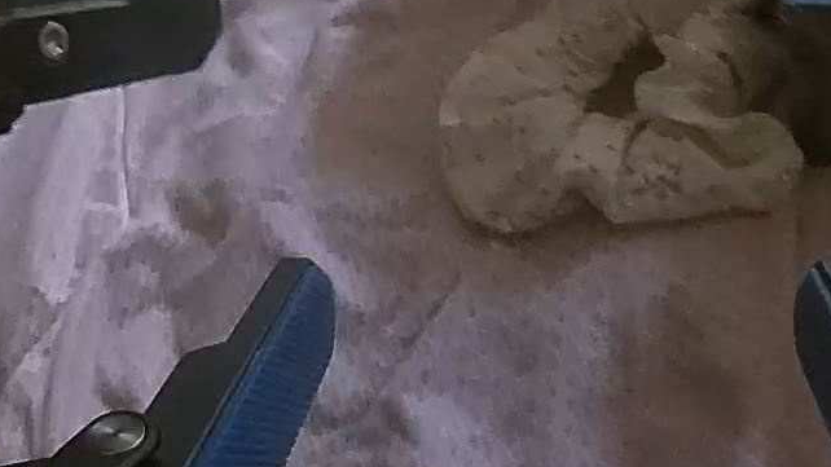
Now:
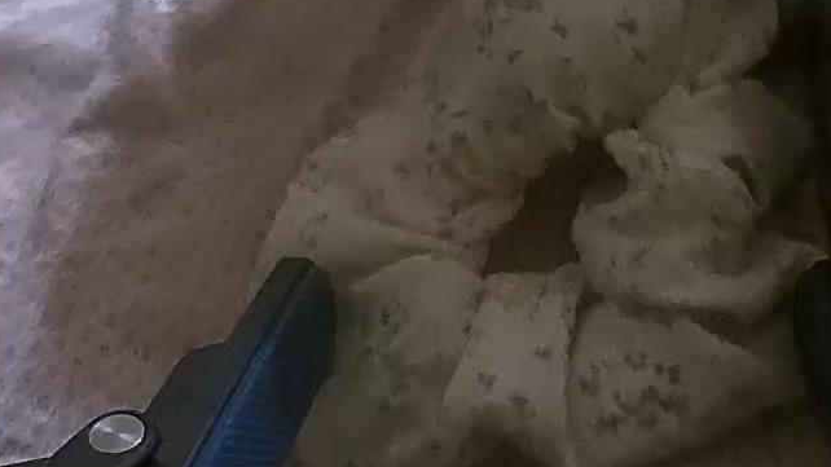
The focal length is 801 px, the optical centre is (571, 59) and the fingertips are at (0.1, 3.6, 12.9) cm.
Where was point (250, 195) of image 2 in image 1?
[445, 68]
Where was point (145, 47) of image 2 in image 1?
out of view
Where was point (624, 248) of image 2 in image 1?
[655, 91]
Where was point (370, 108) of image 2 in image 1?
[526, 20]
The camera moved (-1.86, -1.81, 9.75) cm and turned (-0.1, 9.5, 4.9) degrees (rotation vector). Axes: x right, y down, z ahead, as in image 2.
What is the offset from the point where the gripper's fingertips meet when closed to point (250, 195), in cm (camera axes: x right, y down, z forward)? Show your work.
Match in image 1: (445, 68)
Lens distortion: too large to triangulate
Depth by eye ≈ 13.6 cm
Right of the camera ≈ -5.8 cm
Down from the camera ≈ 2.5 cm
From the fingertips = (right, down, depth) - fingertips = (-5.8, 2.5, 13.6) - (0.1, 3.6, 12.9) = (-5.9, -1.1, 0.7) cm
Between the fingers? no
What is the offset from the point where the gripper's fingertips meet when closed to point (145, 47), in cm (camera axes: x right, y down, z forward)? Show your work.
Match in image 1: out of view, so can't triangulate
Depth by eye ≈ 15.8 cm
Right of the camera ≈ -9.3 cm
Down from the camera ≈ -0.3 cm
From the fingertips = (right, down, depth) - fingertips = (-9.3, -0.3, 15.8) - (0.1, 3.6, 12.9) = (-9.4, -3.9, 2.9) cm
Between the fingers? no
